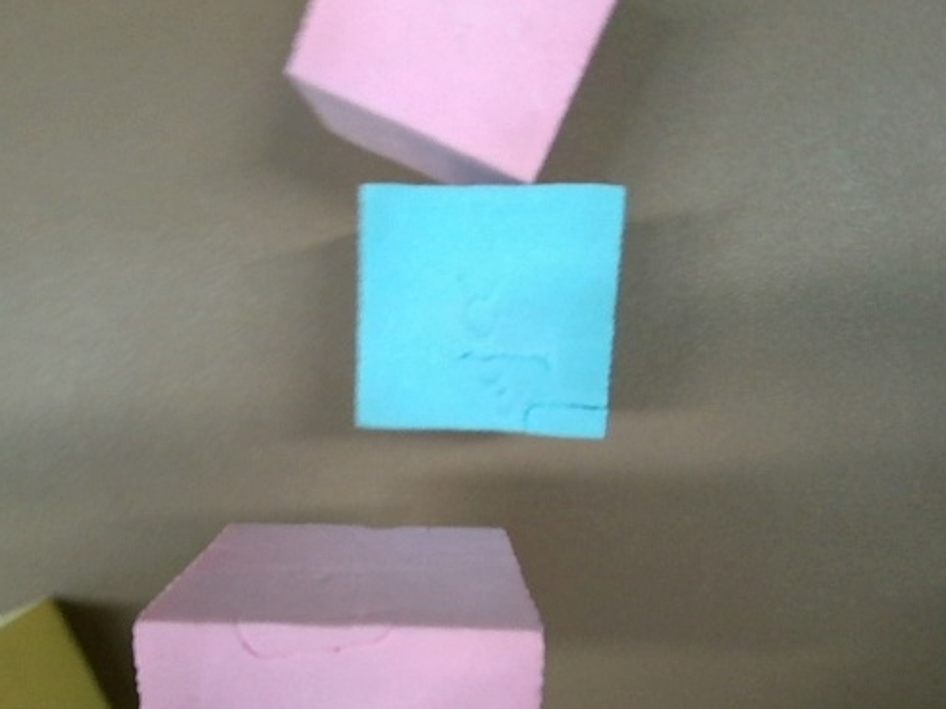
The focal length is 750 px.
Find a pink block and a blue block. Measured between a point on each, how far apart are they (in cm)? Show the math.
Pink block: at (447, 85), depth ≈ 16.9 cm
Blue block: at (486, 282), depth ≈ 17.7 cm
Gap in the image plane ≈ 4.4 cm
Depth gap = 17.7 - 16.9 = 0.8 cm
Total distance = √(gap in the image plane² + depth gap²) = √(4.4² + 0.8²) = 4.5 cm
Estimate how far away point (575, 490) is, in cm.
24.3
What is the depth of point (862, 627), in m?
0.243
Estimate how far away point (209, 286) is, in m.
0.242
